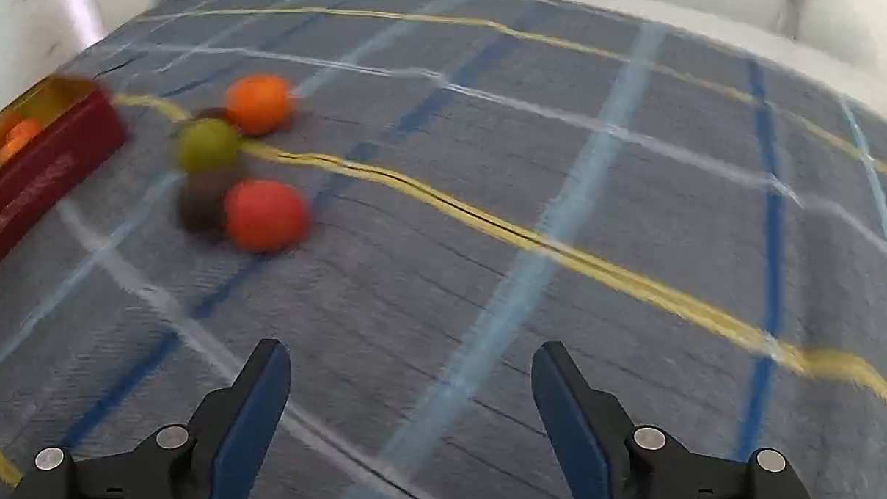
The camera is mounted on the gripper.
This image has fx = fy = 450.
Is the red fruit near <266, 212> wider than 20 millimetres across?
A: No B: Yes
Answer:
B
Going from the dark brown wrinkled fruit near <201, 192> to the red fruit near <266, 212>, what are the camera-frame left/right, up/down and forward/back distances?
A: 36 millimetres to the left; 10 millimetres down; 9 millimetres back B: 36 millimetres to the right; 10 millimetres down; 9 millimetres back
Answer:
B
